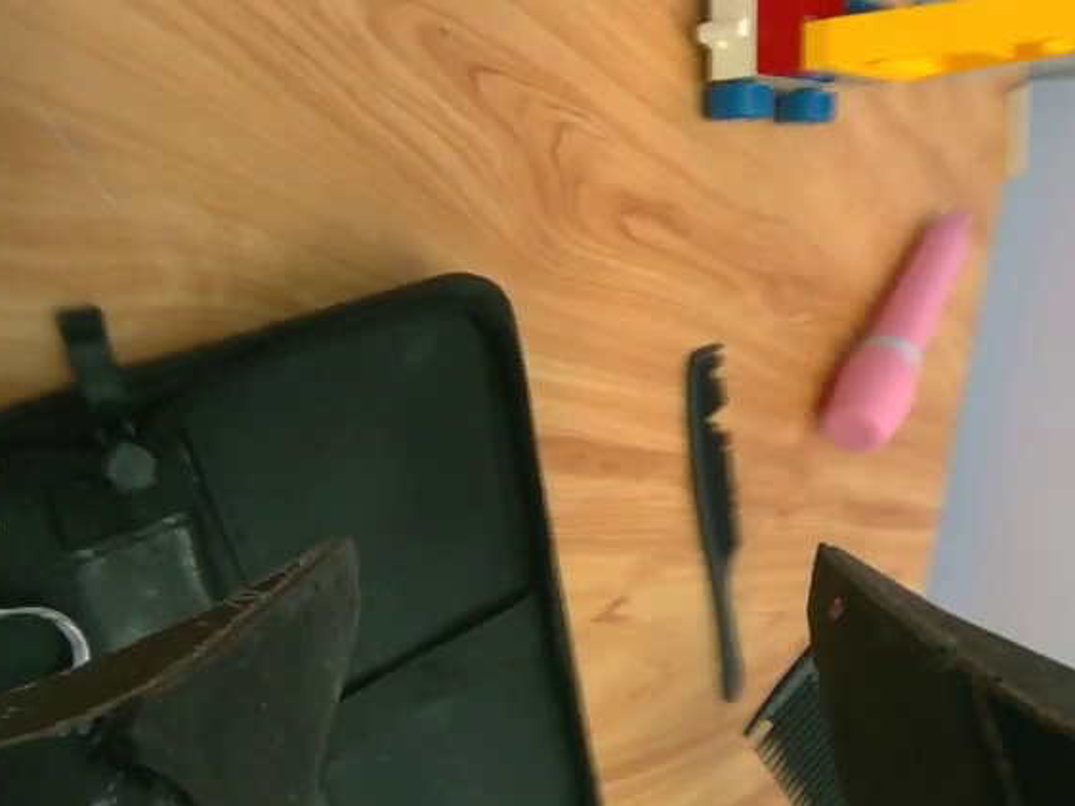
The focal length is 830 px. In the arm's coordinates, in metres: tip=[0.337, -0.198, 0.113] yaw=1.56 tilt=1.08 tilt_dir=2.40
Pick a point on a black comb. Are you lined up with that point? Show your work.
Black comb: pixel (707, 392)
Where the gripper would land if lowered straight down: (305, 495)
Error right in the image ≈ 0.218 m
Error up in the image ≈ 0.011 m
Image right, in the arm's axes = (cos(yaw), sin(yaw)) = (cos(1.56), sin(1.56)) = (0.011, 1.000)
Image up, in the arm's axes = (-sin(yaw), cos(yaw)) = (-1.000, 0.011)
Move = error right × image right + error up × image up = 0.218 × (0.011, 1.000) + 0.011 × (-1.000, 0.011) = (-0.009, 0.218) m
Goal = tip + move = (0.337, -0.198) + (-0.009, 0.218) = (0.328, 0.020) m
Distance to move = √((-0.009)² + 0.218²) = 0.218 m
Lined up (within 0.02 m)? 0.218 ≥ 0.02, so no
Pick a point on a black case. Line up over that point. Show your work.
Black case: pixel (329, 428)
Where the gripper would land if lowered straight down: (305, 495)
Error right in the image ≈ 0.008 m
Error up in the image ≈ 0.016 m
Image right, in the arm's axes = (cos(yaw), sin(yaw)) = (cos(1.56), sin(1.56)) = (0.011, 1.000)
Image up, in the arm's axes = (-sin(yaw), cos(yaw)) = (-1.000, 0.011)
Move = error right × image right + error up × image up = 0.008 × (0.011, 1.000) + 0.016 × (-1.000, 0.011) = (-0.016, 0.008) m
Goal = tip + move = (0.337, -0.198) + (-0.016, 0.008) = (0.321, -0.190) m
Distance to move = √((-0.016)² + 0.008²) = 0.018 m
Lined up to begin with (within 0.02 m)? 0.018 < 0.02, so yes
